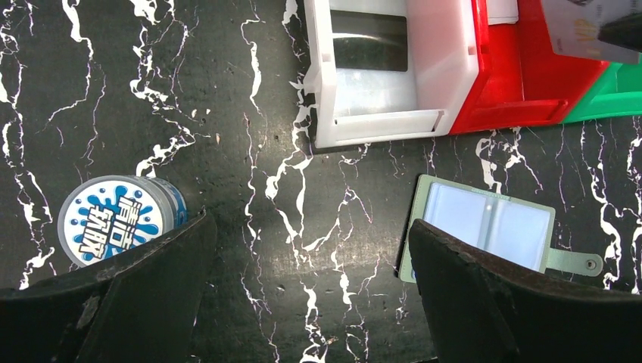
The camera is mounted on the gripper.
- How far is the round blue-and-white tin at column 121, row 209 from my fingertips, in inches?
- approx 5.3 inches
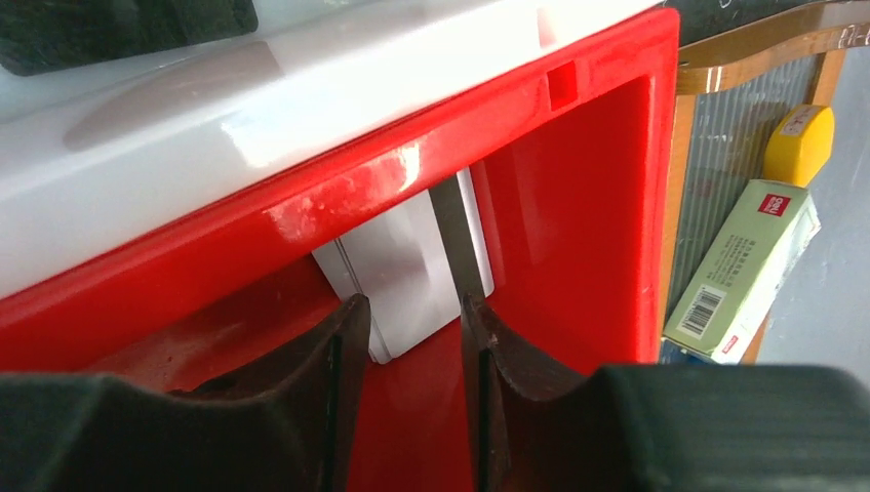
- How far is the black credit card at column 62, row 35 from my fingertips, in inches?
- approx 4.4 inches
